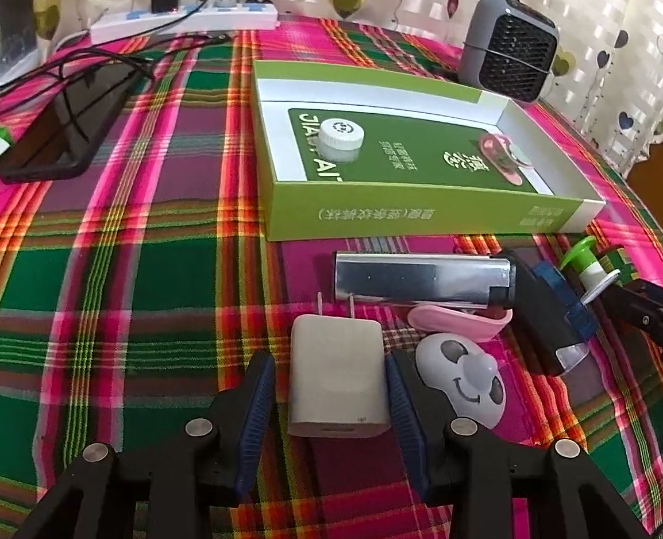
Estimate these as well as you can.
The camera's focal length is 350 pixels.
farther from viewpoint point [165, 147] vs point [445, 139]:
point [445, 139]
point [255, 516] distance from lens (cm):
9.3
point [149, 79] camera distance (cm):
24.9
